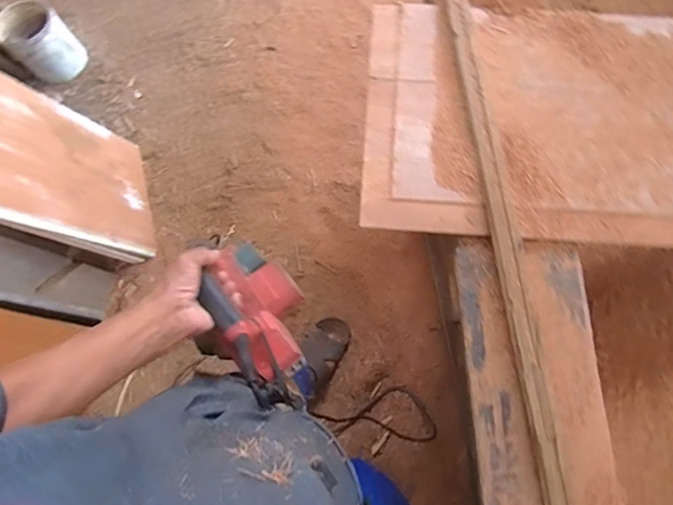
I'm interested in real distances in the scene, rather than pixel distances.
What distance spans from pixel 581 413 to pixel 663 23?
2.036 ft

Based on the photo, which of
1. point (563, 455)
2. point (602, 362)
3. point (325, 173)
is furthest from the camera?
point (325, 173)

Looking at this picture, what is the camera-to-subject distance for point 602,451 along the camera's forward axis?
24.79 inches

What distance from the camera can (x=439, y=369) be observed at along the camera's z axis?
50.02 inches

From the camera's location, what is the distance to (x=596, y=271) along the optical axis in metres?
0.966

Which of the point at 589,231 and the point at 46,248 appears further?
the point at 46,248

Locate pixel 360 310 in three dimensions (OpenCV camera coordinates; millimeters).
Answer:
(70, 159, 1375)

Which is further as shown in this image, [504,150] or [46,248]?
[46,248]

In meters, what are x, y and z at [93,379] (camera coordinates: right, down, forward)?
(-0.235, 0.124, 0.515)

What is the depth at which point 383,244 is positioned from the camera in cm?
138.2

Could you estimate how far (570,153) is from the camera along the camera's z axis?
691 mm

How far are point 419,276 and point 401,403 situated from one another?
1.096ft

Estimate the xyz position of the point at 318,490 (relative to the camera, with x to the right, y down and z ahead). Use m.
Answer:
(-0.014, 0.210, 0.449)

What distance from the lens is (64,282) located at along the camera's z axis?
4.281 ft

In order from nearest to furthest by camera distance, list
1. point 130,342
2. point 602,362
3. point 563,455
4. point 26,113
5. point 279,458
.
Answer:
1. point 279,458
2. point 130,342
3. point 563,455
4. point 602,362
5. point 26,113

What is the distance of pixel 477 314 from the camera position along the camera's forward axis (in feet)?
2.234

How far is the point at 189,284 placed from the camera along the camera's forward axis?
618 mm

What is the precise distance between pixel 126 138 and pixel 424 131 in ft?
3.822

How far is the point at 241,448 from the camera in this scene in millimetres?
438

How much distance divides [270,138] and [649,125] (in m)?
1.123

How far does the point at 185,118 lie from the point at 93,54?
1.304 feet

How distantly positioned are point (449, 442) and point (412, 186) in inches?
30.59

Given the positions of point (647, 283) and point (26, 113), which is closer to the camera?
point (647, 283)
